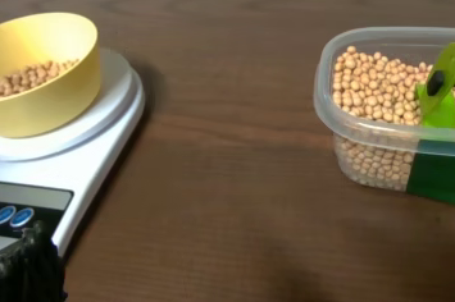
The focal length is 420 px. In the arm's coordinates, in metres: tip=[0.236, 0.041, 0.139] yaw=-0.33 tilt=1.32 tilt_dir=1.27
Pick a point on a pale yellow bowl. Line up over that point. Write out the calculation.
Pale yellow bowl: at (31, 39)
Where the gripper would land: below the image
Gap right in the image ≈ -0.204 m
Gap up in the image ≈ 0.262 m
Image right, in the arm's axes = (cos(yaw), sin(yaw)) = (cos(-0.33), sin(-0.33)) = (0.946, -0.324)
Image up, in the arm's axes = (-sin(yaw), cos(yaw)) = (0.324, 0.946)
Move = gap right · image right + gap up · image up = -0.204 · (0.946, -0.324) + 0.262 · (0.324, 0.946) = (-0.108, 0.314) m
Goal = tip + move = (0.236, 0.041) + (-0.108, 0.314) = (0.128, 0.355) m
Distance to move = √((-0.108)² + 0.314²) = 0.332 m
Already lined up (within 0.02 m)? 0.332 ≥ 0.02, so no
